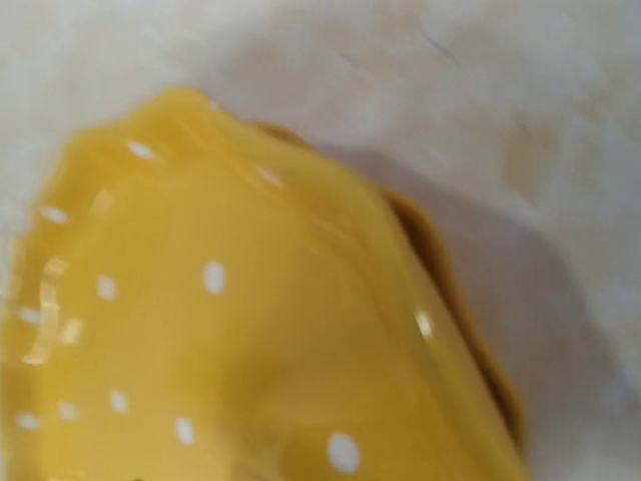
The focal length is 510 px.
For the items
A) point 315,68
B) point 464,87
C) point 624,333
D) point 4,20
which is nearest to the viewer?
point 624,333

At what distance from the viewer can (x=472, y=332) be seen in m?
0.129

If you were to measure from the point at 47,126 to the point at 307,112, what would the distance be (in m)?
0.133

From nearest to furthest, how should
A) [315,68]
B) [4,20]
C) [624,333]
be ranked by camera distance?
[624,333], [315,68], [4,20]

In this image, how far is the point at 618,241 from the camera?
117 mm

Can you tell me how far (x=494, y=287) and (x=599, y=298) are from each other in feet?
0.089

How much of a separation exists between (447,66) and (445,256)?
0.054 m

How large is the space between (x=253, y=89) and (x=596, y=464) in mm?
151

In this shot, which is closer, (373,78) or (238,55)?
(373,78)

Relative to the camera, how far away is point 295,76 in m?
0.160

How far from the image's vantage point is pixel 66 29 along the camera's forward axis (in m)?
0.215

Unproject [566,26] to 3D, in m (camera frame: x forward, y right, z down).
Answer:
(0.125, 0.068, -0.058)

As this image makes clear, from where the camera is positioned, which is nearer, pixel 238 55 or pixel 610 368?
pixel 610 368

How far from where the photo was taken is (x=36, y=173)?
0.705ft

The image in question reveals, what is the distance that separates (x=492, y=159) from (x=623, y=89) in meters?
0.040

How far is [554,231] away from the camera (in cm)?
12.4

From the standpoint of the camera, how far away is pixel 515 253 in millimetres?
128

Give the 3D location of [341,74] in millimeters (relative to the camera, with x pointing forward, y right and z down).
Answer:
(153, 8, -51)

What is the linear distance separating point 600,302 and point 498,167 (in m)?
0.044

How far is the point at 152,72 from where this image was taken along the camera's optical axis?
0.187 metres

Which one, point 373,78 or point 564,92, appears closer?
point 564,92

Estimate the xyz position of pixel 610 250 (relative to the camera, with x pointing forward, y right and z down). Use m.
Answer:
(0.118, 0.074, 0.002)

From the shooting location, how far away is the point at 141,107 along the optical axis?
188 millimetres
